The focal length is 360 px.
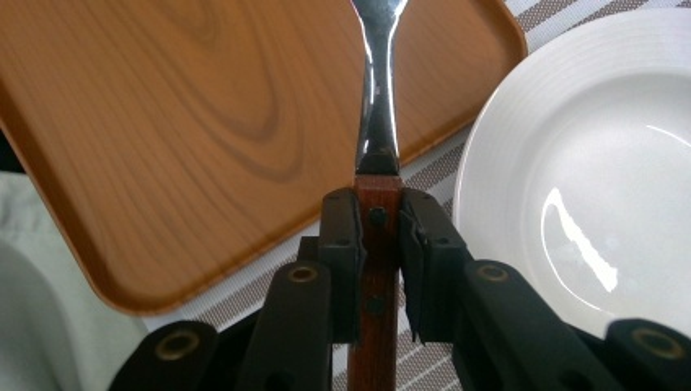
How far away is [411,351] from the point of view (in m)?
0.19

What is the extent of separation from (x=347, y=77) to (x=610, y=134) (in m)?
0.15

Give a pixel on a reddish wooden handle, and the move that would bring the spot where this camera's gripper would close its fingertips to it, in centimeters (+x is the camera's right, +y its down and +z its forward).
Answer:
(375,237), offset (-0.1, 0.5, -1.8)

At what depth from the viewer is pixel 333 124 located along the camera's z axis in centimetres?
20.0

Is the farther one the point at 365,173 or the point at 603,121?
the point at 603,121

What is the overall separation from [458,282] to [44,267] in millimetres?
228

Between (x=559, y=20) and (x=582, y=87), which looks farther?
(x=559, y=20)

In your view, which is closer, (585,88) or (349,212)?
(349,212)

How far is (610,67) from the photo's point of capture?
0.17 meters

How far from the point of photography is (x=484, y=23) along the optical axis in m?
0.20

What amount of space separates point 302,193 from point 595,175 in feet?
0.53

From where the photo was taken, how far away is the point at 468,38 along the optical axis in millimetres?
202

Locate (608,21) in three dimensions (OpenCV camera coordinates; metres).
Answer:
(0.127, -0.083, 0.169)

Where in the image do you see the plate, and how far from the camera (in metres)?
[587, 163], 0.193 metres

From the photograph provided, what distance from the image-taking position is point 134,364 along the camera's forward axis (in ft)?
0.17

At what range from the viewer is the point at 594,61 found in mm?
172

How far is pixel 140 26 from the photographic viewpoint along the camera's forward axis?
8.12 inches

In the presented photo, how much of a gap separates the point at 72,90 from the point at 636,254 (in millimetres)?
329

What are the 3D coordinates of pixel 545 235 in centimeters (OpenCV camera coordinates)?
(10.8, 2.2, 19.1)
